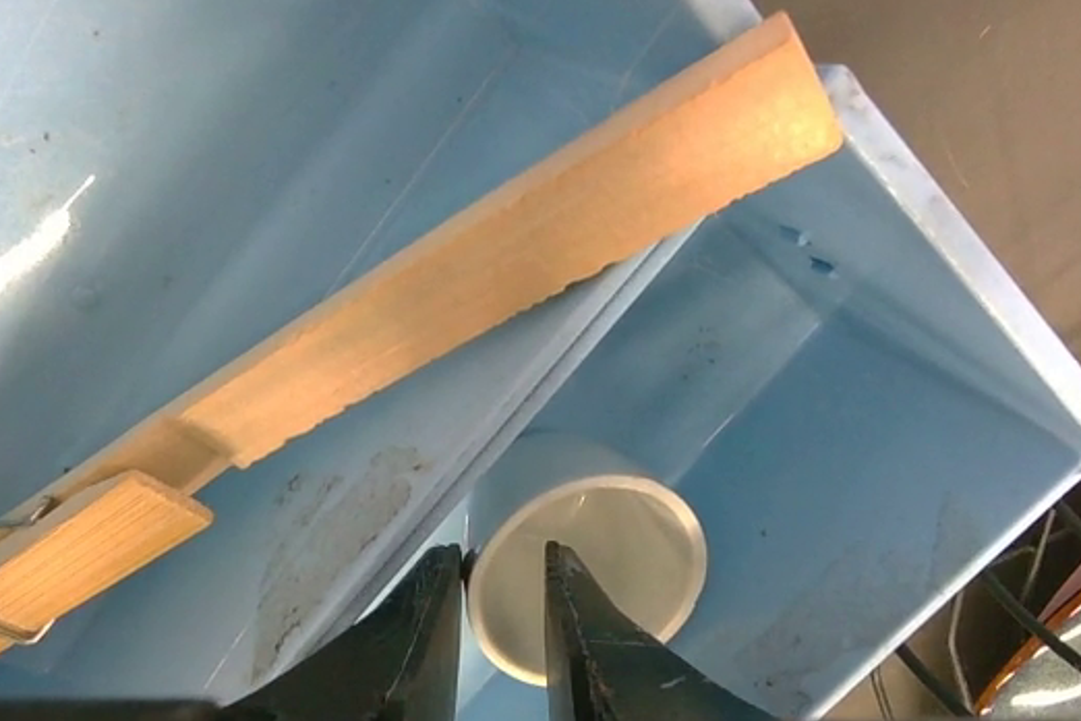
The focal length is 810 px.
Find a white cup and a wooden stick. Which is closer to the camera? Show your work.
White cup: pixel (558, 485), depth ~ 14.2 cm
Wooden stick: pixel (742, 119), depth ~ 7.2 cm
Comparison: 7.2 < 14.2
Closer to the camera: wooden stick
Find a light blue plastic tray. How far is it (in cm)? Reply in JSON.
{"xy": [825, 361], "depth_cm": 16.8}
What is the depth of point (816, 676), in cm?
14.0
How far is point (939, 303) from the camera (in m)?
0.108
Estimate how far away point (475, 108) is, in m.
0.138
